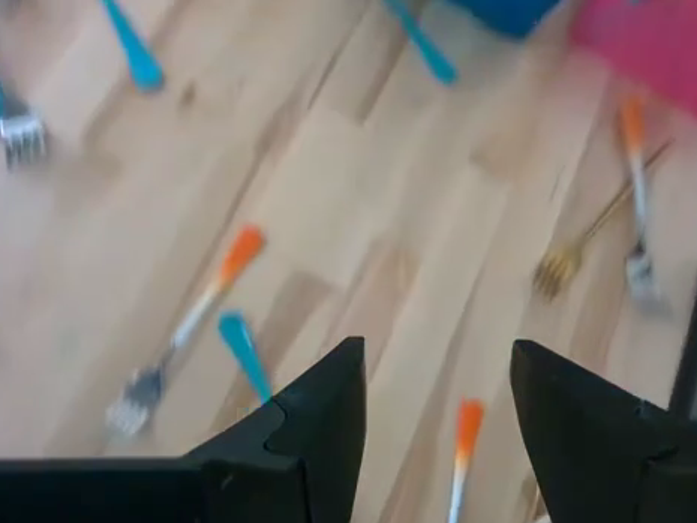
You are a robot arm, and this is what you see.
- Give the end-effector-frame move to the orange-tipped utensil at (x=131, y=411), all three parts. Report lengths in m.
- Left 0.186m, down 0.138m, forward 0.170m
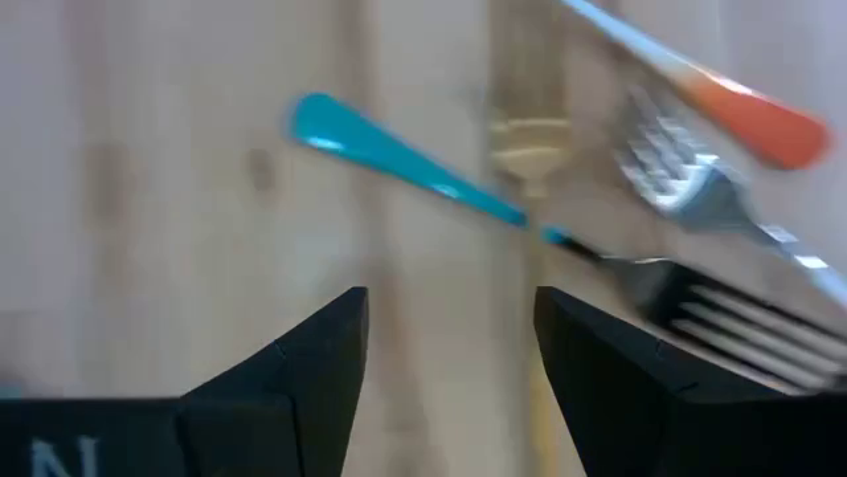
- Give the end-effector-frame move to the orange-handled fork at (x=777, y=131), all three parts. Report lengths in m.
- Right 0.119m, up 0.037m, forward 0.064m
